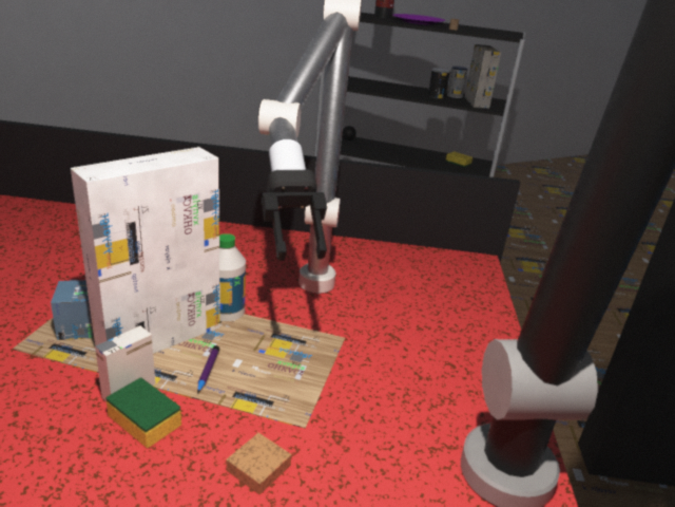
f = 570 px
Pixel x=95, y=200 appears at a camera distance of 755 millimeters.
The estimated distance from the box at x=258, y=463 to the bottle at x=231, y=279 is 348 millimeters.
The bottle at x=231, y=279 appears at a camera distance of 984 millimeters.
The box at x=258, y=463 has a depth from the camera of 729 millimeters.
